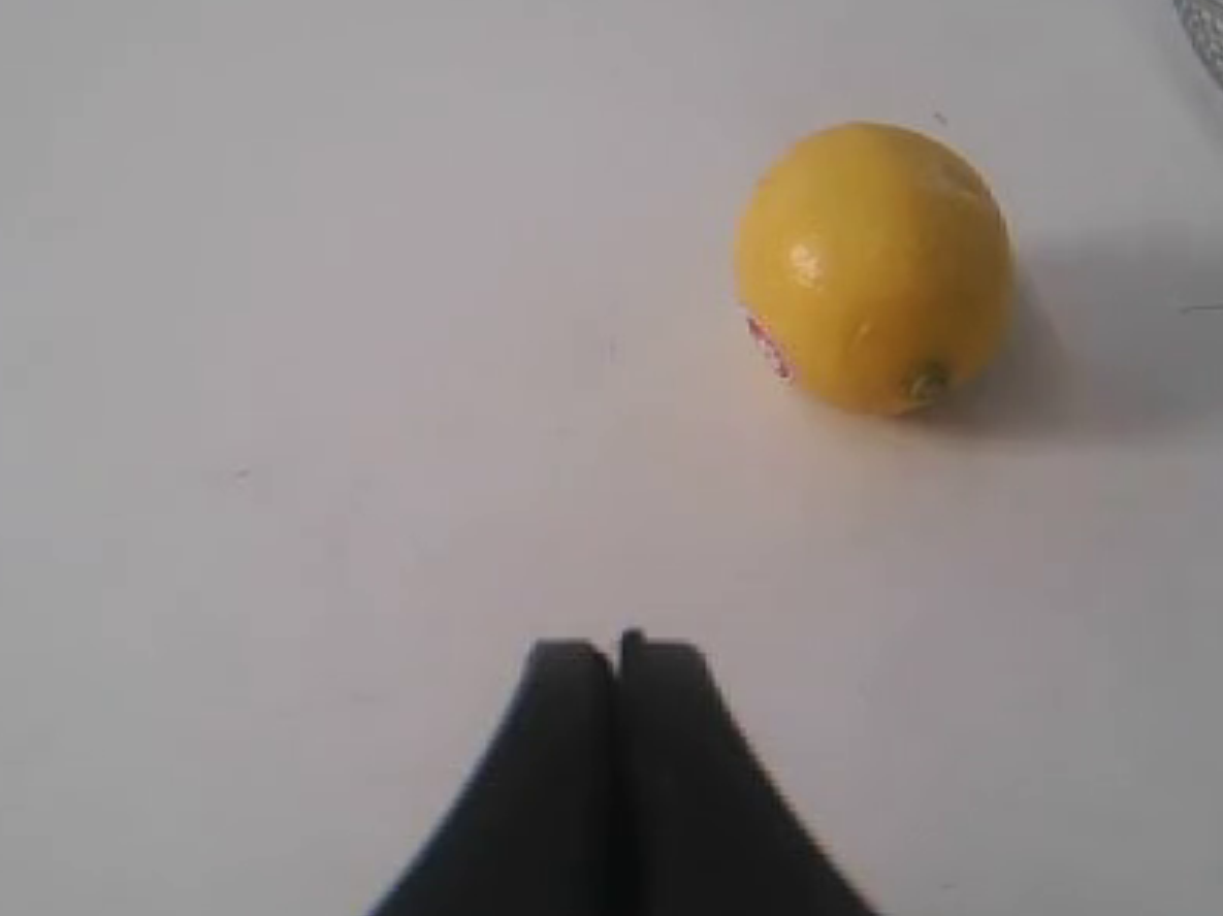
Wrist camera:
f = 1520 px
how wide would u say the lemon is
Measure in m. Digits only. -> 0.054
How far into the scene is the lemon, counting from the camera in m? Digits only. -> 0.289
